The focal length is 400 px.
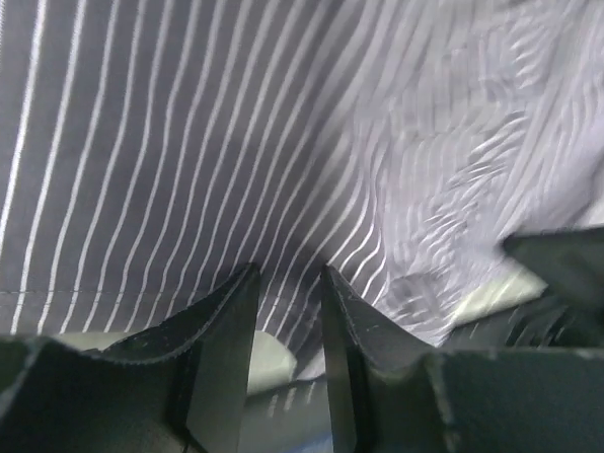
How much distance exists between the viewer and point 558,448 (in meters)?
0.029

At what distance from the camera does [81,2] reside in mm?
92

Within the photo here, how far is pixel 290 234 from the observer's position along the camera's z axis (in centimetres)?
16.0

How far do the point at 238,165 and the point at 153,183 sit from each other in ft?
0.094

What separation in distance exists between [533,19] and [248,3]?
0.140m

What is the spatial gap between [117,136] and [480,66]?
0.151 m

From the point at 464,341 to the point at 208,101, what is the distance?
280 mm

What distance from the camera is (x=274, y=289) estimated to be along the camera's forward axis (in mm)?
169

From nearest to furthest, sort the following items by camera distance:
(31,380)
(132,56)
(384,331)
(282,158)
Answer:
(31,380) < (384,331) < (132,56) < (282,158)

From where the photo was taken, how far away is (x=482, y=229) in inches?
8.97

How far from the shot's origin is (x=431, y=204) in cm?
19.3

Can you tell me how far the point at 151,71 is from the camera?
0.356 ft

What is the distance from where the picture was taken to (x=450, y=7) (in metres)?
0.147

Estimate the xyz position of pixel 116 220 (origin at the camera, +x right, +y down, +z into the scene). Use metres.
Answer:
(-0.057, -0.002, 0.122)

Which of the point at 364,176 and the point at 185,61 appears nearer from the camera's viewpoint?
the point at 185,61

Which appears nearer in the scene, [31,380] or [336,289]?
[31,380]

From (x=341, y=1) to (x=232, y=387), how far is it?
118 millimetres

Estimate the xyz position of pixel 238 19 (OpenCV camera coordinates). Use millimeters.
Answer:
(-18, -59, 113)

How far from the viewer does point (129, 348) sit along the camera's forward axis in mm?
72

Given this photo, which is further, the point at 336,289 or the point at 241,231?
the point at 241,231

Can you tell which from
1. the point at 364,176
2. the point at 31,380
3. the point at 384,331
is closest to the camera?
the point at 31,380

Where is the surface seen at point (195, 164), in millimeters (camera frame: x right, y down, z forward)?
(-34, -20, 128)

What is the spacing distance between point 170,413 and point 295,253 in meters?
0.111
